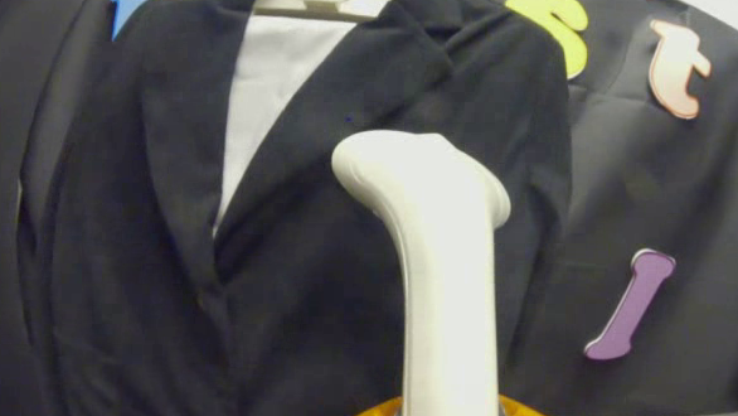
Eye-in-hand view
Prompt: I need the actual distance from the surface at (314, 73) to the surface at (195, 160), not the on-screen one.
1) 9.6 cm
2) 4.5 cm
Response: 1

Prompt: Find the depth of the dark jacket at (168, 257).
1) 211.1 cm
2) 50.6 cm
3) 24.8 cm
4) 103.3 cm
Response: 3

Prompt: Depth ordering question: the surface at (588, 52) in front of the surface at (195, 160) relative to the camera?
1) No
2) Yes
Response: 1

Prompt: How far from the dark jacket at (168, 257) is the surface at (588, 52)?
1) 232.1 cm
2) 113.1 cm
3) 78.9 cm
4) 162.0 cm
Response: 3

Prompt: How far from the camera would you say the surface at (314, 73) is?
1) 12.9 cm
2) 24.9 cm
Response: 2

